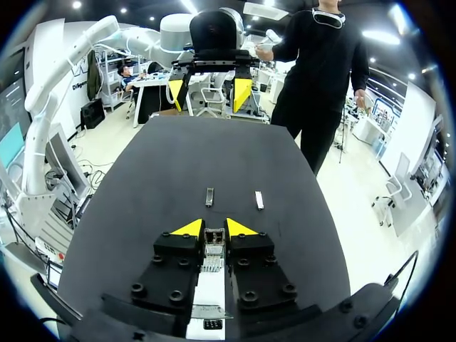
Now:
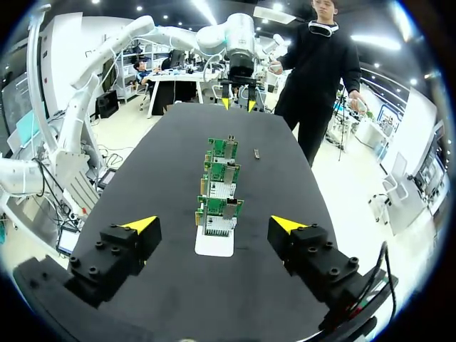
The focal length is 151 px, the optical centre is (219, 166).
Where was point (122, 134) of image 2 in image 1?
[107, 147]
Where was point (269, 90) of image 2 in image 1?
[262, 89]
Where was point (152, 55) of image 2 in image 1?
[138, 59]
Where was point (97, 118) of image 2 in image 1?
[83, 129]
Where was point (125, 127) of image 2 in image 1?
[111, 139]
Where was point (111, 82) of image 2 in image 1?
[96, 90]
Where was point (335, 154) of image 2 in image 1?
[335, 156]
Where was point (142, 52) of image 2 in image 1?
[128, 56]
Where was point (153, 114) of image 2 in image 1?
[139, 122]
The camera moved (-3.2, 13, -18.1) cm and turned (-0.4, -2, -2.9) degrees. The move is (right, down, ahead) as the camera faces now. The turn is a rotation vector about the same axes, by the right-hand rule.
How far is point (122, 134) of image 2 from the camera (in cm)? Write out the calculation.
Match in image 1: (107, 147)
Lens distortion: too large to triangulate
Depth ≈ 199.0 cm
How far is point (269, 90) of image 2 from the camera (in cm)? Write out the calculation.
Match in image 1: (262, 89)
Lens distortion: too large to triangulate
Depth ≈ 463.9 cm
